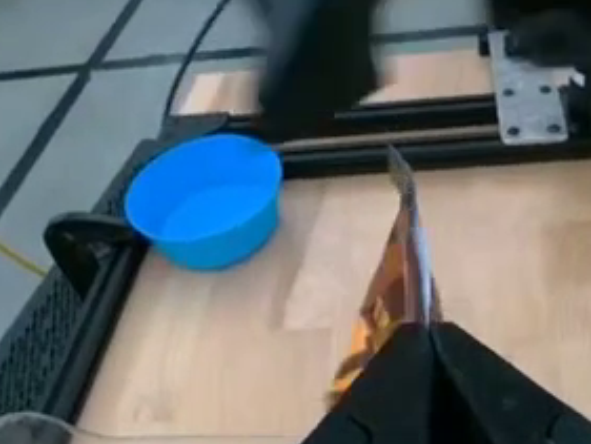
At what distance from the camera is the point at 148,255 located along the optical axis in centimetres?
54.0

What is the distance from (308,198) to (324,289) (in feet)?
0.32

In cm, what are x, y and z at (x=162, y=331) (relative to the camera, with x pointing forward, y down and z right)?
(48.1, 7.6, -9.0)

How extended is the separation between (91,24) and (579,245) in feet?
9.22

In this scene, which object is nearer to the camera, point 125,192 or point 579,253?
point 579,253

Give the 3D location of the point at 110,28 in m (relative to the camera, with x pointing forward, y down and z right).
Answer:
(2.877, -0.794, -0.751)

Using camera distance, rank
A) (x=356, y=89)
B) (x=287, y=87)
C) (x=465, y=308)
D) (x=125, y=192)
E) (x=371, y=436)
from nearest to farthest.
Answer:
(x=371, y=436) < (x=287, y=87) < (x=356, y=89) < (x=465, y=308) < (x=125, y=192)

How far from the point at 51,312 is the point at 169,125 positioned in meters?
0.21

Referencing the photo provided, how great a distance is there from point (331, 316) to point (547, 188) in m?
0.19

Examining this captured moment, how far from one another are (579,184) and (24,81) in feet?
8.44

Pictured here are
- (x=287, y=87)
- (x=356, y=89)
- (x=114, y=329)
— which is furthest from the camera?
(x=114, y=329)

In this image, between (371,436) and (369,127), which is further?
(369,127)

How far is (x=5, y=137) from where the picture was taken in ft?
7.95

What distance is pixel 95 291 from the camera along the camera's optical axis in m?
0.50

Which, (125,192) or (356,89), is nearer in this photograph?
(356,89)

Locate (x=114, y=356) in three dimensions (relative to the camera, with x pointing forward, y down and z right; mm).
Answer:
(475, 92, -121)

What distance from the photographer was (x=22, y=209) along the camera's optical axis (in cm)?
210.0

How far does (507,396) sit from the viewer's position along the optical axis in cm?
7.6

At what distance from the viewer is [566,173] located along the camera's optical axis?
50.4 cm

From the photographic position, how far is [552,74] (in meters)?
0.56

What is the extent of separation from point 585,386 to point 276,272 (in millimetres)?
225

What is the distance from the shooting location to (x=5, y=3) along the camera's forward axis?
10.747ft

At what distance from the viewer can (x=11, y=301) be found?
1.82 meters
